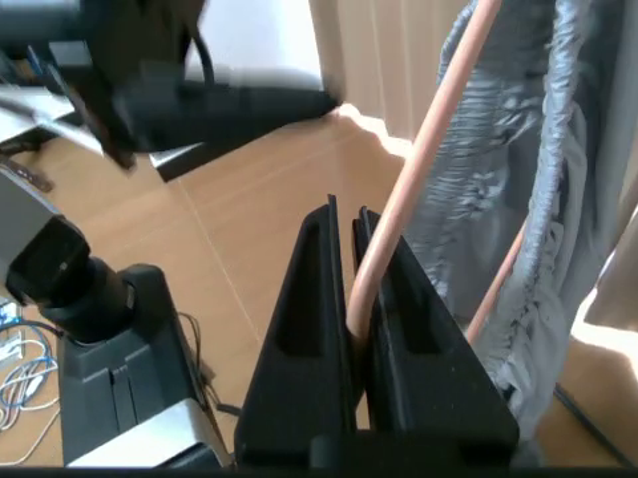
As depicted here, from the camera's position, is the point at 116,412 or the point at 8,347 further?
the point at 8,347

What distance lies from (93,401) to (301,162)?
4.715ft

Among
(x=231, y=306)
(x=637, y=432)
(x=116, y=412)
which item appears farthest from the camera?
(x=231, y=306)

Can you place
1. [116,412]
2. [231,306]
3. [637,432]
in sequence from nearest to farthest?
[116,412] < [637,432] < [231,306]

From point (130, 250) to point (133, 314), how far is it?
129.2 centimetres

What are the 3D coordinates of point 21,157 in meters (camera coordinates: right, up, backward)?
(-1.650, 0.454, -2.367)

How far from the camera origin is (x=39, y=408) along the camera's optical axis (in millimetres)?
1261

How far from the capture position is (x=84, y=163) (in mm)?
2182

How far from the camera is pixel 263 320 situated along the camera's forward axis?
1371 millimetres

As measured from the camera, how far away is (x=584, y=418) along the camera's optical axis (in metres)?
0.96

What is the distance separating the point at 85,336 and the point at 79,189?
182.2 centimetres

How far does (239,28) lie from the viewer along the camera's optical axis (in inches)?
66.75

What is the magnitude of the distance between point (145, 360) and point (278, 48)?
163.7cm

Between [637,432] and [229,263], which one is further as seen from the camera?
[229,263]

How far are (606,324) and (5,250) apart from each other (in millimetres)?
1213

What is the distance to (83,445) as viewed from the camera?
0.43 m

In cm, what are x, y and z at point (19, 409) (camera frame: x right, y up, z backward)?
(-89.8, -51.3, -127.3)

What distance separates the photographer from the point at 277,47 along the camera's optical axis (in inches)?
71.47

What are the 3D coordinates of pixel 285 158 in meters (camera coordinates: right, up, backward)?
(-0.144, 0.344, -1.847)

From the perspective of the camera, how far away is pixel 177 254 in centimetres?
163.2

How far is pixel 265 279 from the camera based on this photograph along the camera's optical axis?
57.90 inches

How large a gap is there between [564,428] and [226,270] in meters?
1.09

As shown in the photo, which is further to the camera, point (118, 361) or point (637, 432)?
point (637, 432)
